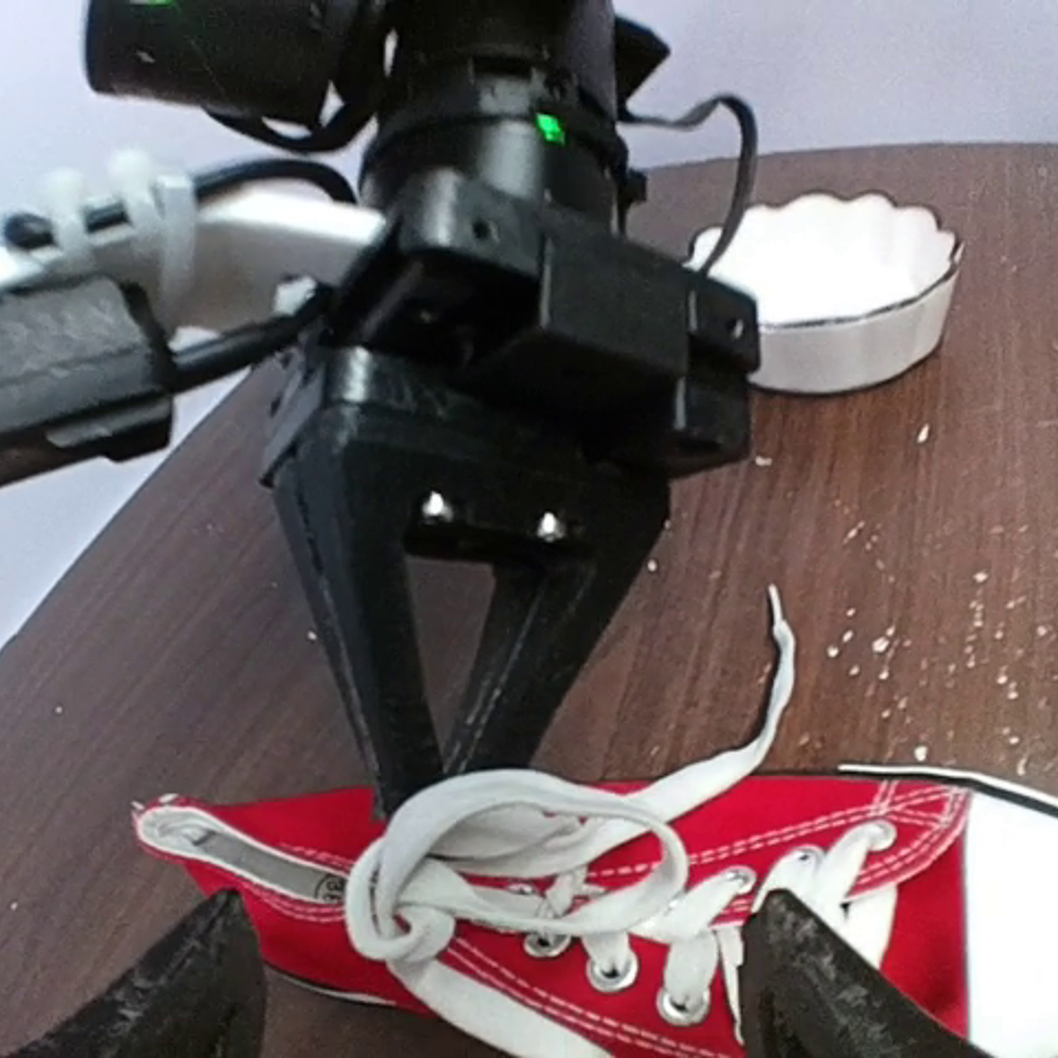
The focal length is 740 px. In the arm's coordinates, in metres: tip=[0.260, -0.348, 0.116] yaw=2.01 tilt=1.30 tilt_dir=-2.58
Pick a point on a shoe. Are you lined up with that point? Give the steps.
Shoe: at (545, 913)
Where the gripper would land if it went straight down: (600, 1008)
Offset right in the picture ≈ -0.008 m
Offset up in the picture ≈ 0.019 m
Picture right, in the arm's axes = (cos(yaw), sin(yaw)) = (cos(2.01), sin(2.01)) = (-0.425, 0.905)
Picture up, in the arm's axes = (-sin(yaw), cos(yaw)) = (-0.905, -0.425)
Move = offset right * picture right + offset up * picture up = -0.008 * (-0.425, 0.905) + 0.019 * (-0.905, -0.425) = (-0.014, -0.015) m
New position = tip + move = (0.260, -0.348) + (-0.014, -0.015) = (0.246, -0.363) m
Length of the move = sqrt((-0.014)^2 + (-0.015)^2) = 0.021 m
Lined up (within 0.02 m)? 0.021 >= 0.02, so no
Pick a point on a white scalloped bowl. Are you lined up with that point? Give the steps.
White scalloped bowl: at (849, 276)
Where the gripper would land if it went straight down: (600, 1008)
Offset right in the picture ≈ 0.160 m
Offset up in the picture ≈ 0.315 m
Picture right, in the arm's axes = (cos(yaw), sin(yaw)) = (cos(2.01), sin(2.01)) = (-0.425, 0.905)
Picture up, in the arm's axes = (-sin(yaw), cos(yaw)) = (-0.905, -0.425)
Move = offset right * picture right + offset up * picture up = 0.160 * (-0.425, 0.905) + 0.315 * (-0.905, -0.425) = (-0.353, 0.011) m
New position = tip + move = (0.260, -0.348) + (-0.353, 0.011) = (-0.093, -0.337) m
Length of the move = sqrt((-0.353)^2 + 0.011^2) = 0.353 m
Lined up (within 0.02 m)? 0.353 >= 0.02, so no
